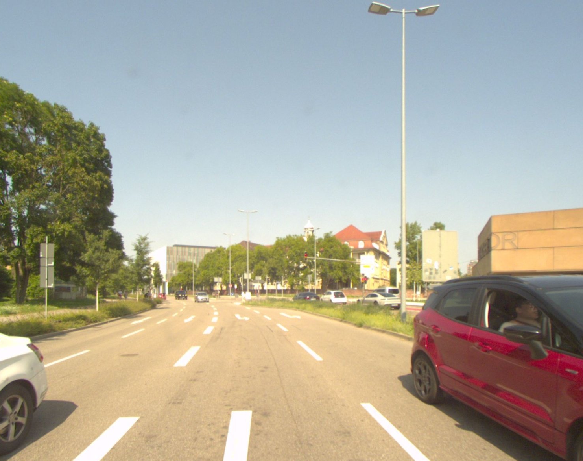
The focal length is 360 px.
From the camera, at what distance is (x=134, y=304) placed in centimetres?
2670

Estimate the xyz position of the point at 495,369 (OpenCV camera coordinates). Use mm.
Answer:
(1803, 1261, 3256)

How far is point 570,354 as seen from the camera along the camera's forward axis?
11.8ft

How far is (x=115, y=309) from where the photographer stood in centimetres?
2187

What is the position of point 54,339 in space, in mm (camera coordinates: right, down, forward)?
(-9143, 4120, 12370)

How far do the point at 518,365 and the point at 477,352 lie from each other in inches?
23.4

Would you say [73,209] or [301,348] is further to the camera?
[73,209]

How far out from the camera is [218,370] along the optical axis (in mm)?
7069

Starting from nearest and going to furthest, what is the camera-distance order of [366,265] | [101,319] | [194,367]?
[194,367]
[101,319]
[366,265]

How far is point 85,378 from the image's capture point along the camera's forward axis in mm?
6384

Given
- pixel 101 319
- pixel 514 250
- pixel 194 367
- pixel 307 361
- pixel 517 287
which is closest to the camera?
pixel 194 367

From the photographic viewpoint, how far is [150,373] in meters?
6.85

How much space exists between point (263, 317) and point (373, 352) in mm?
12809

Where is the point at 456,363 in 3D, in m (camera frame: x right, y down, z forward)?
(1.73, 1.43, 3.84)

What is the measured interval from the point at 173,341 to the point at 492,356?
34.2ft

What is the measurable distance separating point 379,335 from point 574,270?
2515 centimetres

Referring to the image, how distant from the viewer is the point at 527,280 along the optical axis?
33.5 meters

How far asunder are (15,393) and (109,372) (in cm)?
430

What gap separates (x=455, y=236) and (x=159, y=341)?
410 inches

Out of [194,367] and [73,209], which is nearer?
[194,367]

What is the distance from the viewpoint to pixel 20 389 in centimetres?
321

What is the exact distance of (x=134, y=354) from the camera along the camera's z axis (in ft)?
30.1

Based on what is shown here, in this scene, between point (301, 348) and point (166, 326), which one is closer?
point (301, 348)
